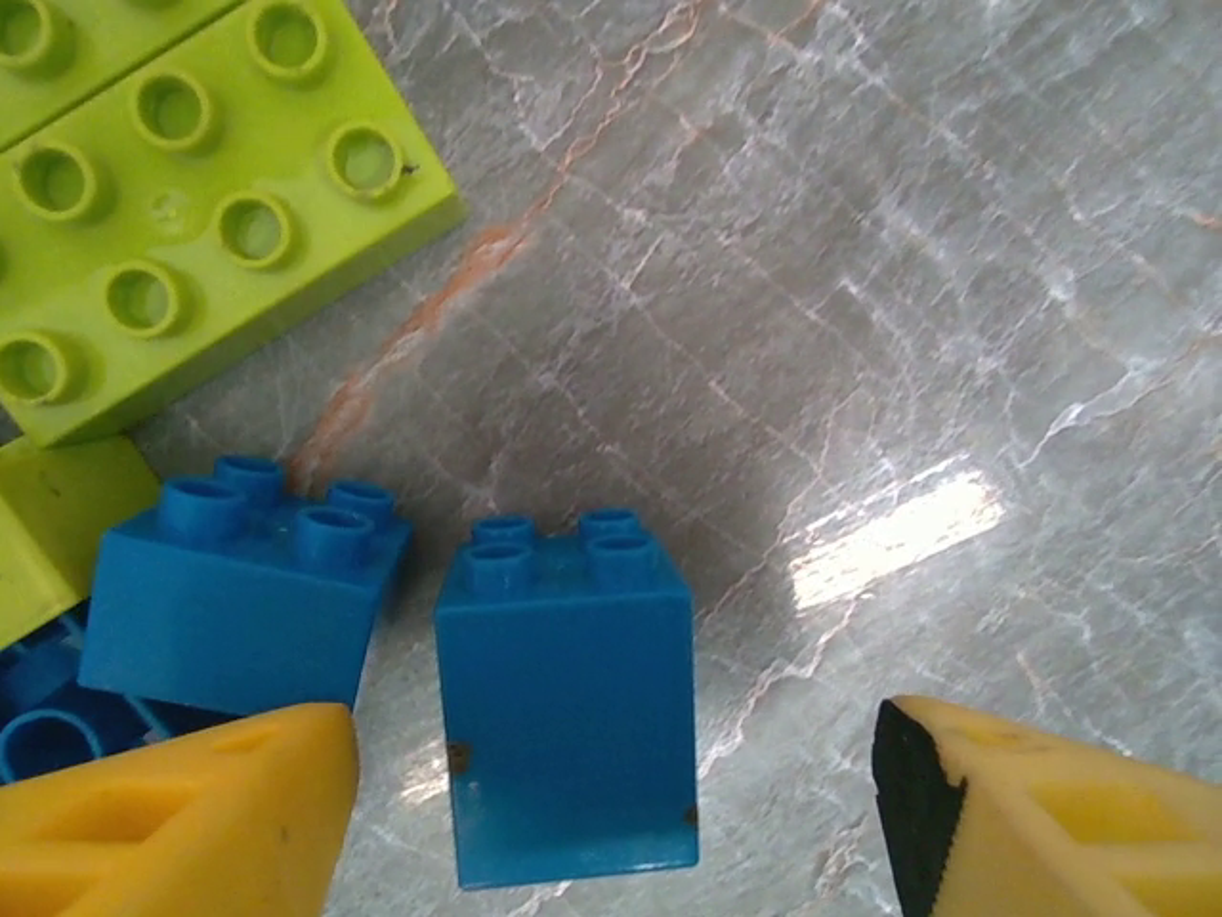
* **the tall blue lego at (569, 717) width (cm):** 3
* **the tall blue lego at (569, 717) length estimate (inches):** 2
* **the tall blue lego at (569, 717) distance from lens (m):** 0.09
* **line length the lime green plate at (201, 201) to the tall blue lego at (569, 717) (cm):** 8
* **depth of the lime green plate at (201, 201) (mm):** 92
